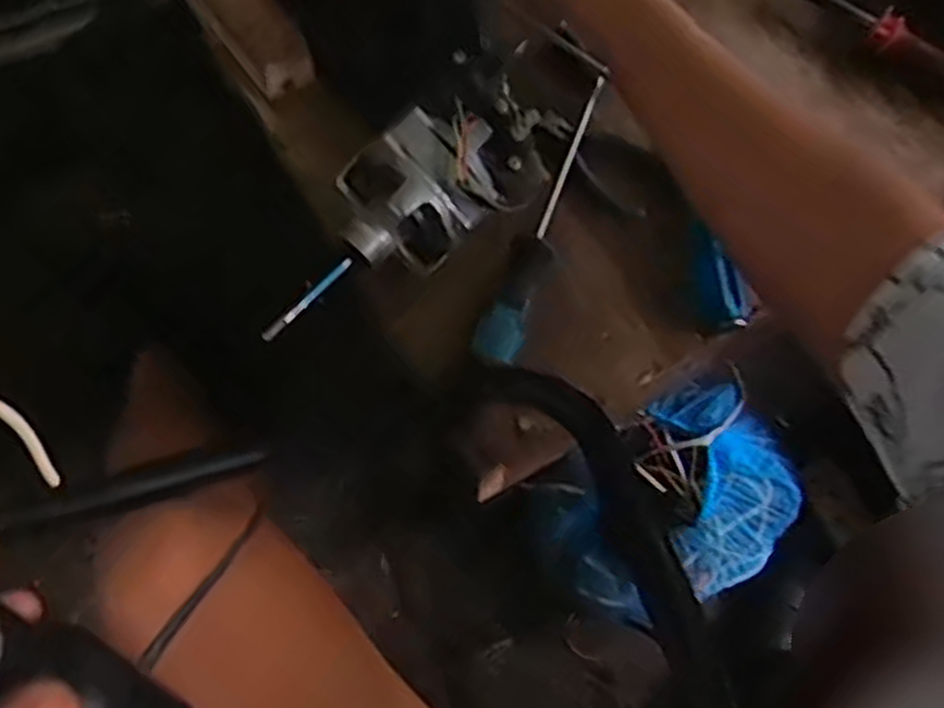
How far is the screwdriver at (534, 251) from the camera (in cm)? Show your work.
Opposite edges: (606, 75), (471, 352)
True size across the view ≈ 19.9 cm
Size in pixels = √((606 - 471)² + (352 - 75)²) = 308 px
Focal length ≈ 840 px
Distance from the camera = focal length · true size / size in pixels = 840 · 19.9 / 308 = 54.3 cm
